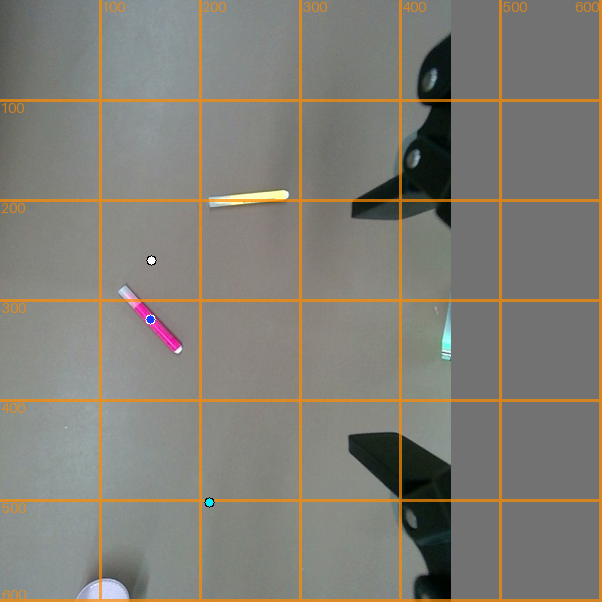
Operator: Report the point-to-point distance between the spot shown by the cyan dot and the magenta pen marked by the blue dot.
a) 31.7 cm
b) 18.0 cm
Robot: a
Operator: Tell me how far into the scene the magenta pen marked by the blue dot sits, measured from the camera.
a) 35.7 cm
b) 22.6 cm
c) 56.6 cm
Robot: c
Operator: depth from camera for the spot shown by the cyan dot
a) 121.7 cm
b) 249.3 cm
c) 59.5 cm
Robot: c
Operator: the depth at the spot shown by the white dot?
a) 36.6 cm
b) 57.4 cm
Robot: b
